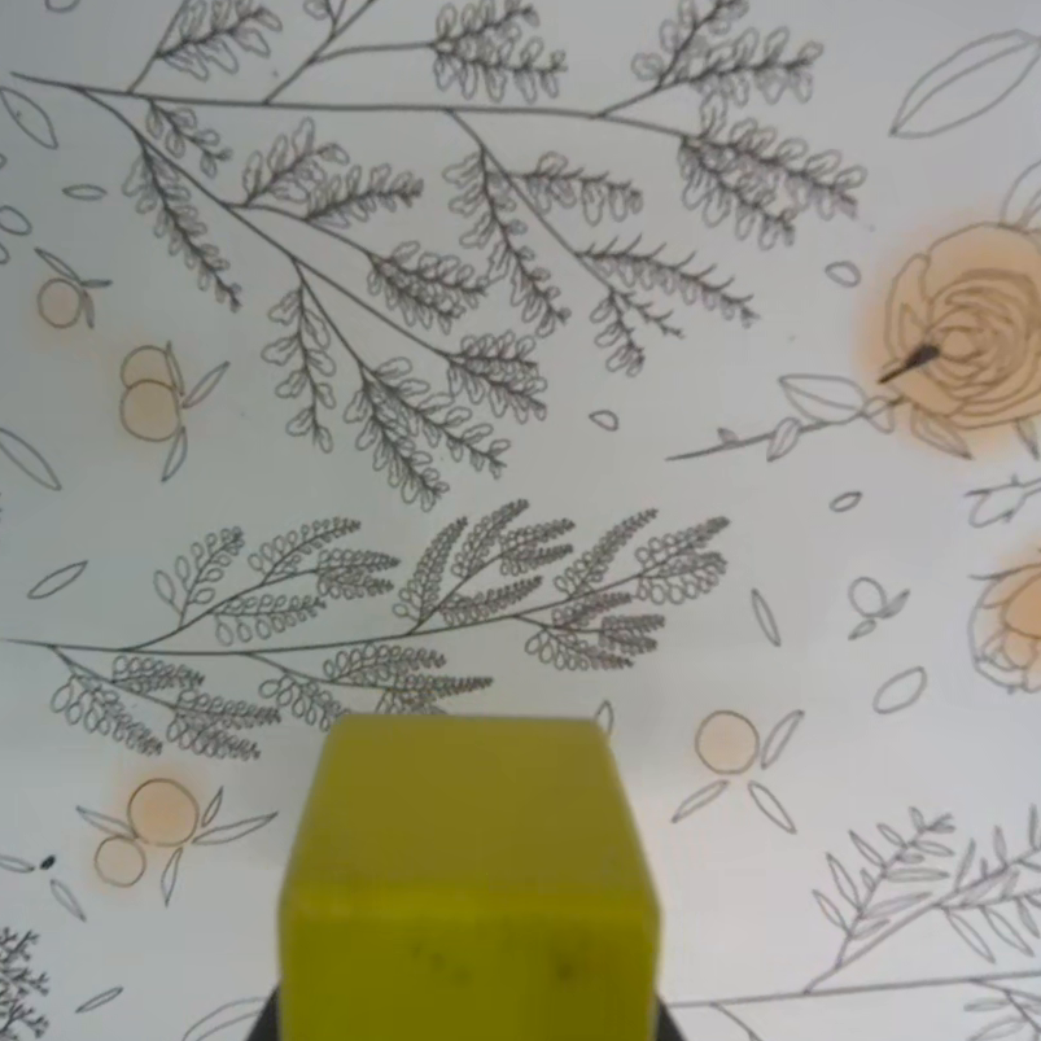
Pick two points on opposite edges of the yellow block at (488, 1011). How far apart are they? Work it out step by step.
Real size ≈ 3.0 cm
Endpoints: (280, 1011), (654, 1011)
Apparent size = 654 − 280 = 374 px
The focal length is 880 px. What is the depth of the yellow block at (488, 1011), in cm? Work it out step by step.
Distance = focal length × real size ÷ apparent size = 880 × 3.0 ÷ 374 = 7.1 cm
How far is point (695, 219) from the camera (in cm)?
12.4
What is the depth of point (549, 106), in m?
0.124
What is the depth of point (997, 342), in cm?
12.1
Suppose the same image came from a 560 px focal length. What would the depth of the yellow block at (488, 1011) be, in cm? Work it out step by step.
Distance = focal length × real size ÷ apparent size = 560 × 3.0 ÷ 374 = 4.5 cm
